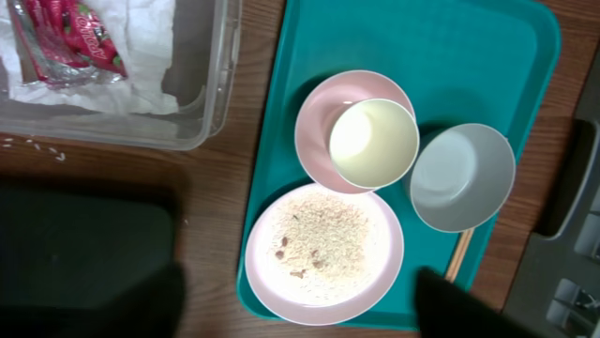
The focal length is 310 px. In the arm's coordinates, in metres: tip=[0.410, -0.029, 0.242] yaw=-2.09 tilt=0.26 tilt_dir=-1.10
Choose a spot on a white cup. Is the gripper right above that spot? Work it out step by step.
White cup: at (373, 136)
Spot straight below the gripper: (268, 149)
Gap right in the picture ≈ 0.108 m
Gap up in the picture ≈ 0.016 m
Picture right, in the arm's axes = (cos(yaw), sin(yaw)) = (cos(-2.09), sin(-2.09)) = (-0.496, -0.868)
Picture up, in the arm's axes = (-sin(yaw), cos(yaw)) = (0.868, -0.496)
Move = gap right * picture right + gap up * picture up = 0.108 * (-0.496, -0.868) + 0.016 * (0.868, -0.496) = (-0.040, -0.102) m
New position = tip + move = (0.410, -0.029) + (-0.040, -0.102) = (0.370, -0.131) m
Distance to move = sqrt((-0.040)^2 + (-0.102)^2) = 0.110 m
Lined up (within 0.02 m)? 0.110 >= 0.02, so no
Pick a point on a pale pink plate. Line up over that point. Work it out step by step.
Pale pink plate: at (354, 85)
Spot straight below the gripper: (268, 149)
Gap right in the picture ≈ 0.081 m
Gap up in the picture ≈ 0.066 m
Picture right, in the arm's axes = (cos(yaw), sin(yaw)) = (cos(-2.09), sin(-2.09)) = (-0.496, -0.868)
Picture up, in the arm's axes = (-sin(yaw), cos(yaw)) = (0.868, -0.496)
Move = gap right * picture right + gap up * picture up = 0.081 * (-0.496, -0.868) + 0.066 * (0.868, -0.496) = (0.017, -0.103) m
New position = tip + move = (0.410, -0.029) + (0.017, -0.103) = (0.427, -0.132) m
Distance to move = sqrt(0.017^2 + (-0.103)^2) = 0.104 m
Lined up before the move (within 0.02 m)? 0.104 >= 0.02, so no
